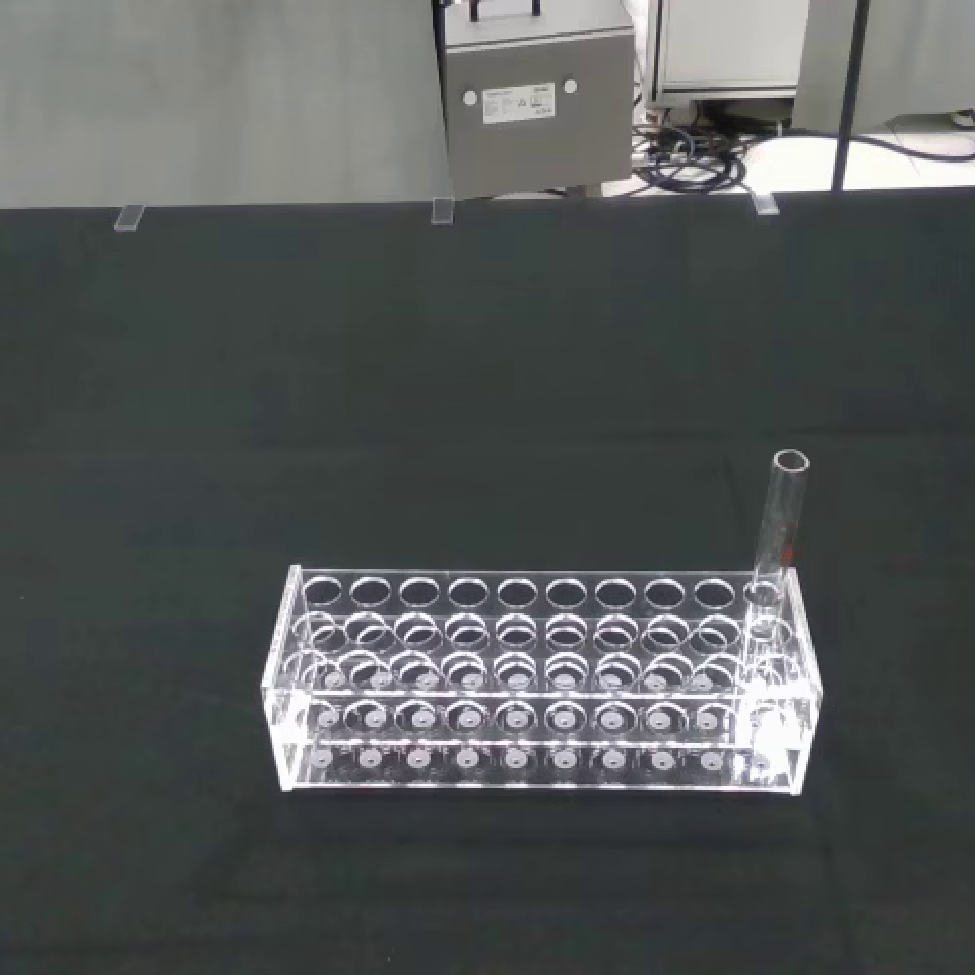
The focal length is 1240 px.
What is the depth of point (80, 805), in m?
0.59
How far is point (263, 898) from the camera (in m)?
0.56
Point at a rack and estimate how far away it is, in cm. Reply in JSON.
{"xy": [545, 681], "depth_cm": 59.2}
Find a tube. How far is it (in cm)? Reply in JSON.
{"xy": [787, 531], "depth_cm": 56.1}
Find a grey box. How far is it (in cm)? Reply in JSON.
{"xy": [537, 102], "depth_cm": 183.4}
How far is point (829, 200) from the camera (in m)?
1.05
